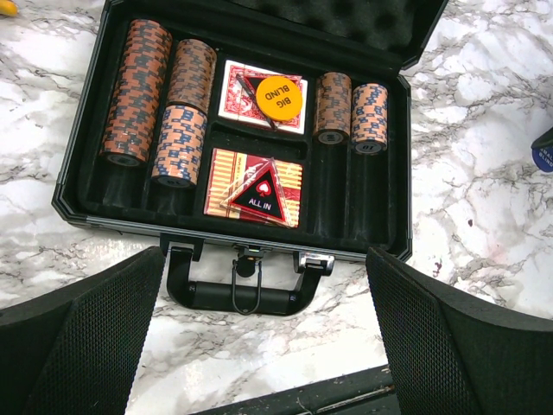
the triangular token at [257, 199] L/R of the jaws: left
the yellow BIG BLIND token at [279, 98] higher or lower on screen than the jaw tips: higher
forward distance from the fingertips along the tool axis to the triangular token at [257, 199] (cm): 13.1
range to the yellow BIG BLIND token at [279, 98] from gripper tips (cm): 23.3
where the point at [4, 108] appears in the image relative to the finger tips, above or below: above
